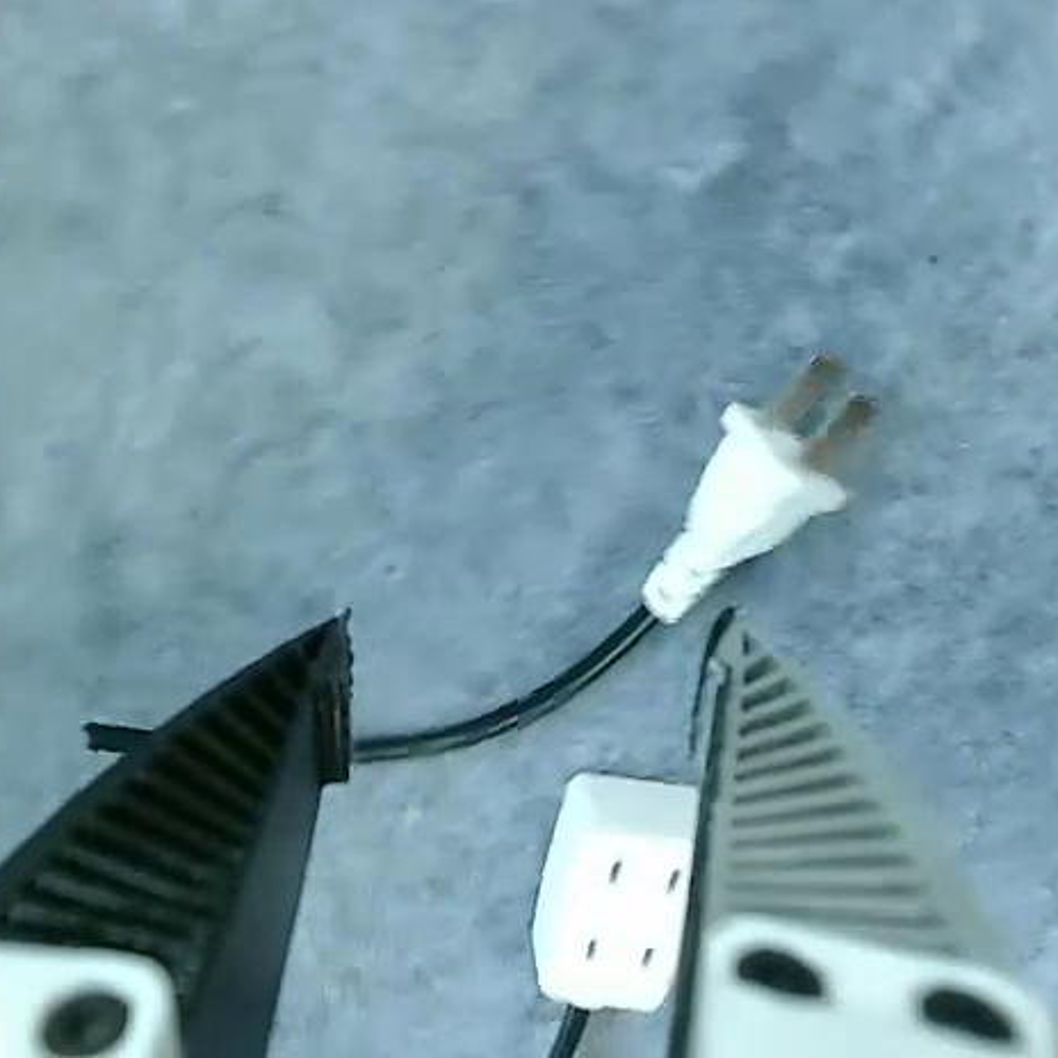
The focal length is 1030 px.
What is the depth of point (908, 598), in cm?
19.1
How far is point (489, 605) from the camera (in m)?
0.195
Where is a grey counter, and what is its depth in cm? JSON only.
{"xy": [137, 306], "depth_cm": 17.3}
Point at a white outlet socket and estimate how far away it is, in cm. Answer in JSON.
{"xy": [612, 888], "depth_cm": 20.4}
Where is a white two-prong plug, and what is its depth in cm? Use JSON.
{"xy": [751, 493], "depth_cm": 16.8}
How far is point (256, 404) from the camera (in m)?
0.179
